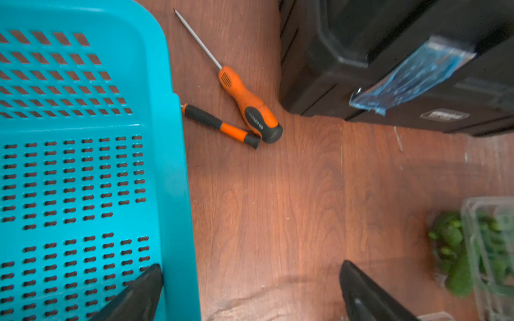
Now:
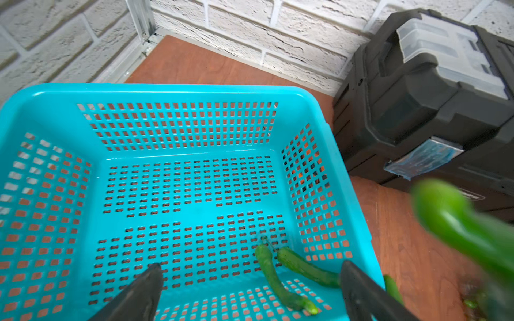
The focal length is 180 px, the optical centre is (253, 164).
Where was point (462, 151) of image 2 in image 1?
[472, 56]
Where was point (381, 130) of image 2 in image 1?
[344, 39]
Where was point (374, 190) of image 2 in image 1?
[338, 129]
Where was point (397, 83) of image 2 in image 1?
out of view
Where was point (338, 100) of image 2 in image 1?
out of view
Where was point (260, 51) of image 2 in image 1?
out of view
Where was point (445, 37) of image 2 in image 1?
out of view
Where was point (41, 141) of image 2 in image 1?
out of view
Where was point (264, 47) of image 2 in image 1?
out of view
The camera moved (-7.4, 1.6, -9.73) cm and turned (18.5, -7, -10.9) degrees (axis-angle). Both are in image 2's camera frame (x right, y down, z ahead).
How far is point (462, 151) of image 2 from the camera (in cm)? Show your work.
In image 1: (472, 56)
Lens distortion: small, but non-square pixels can throw off triangulation
Depth ≈ 21.3 cm
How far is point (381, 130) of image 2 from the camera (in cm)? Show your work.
In image 1: (344, 39)
Lens distortion: small, but non-square pixels can throw off triangulation
Depth ≈ 23.2 cm
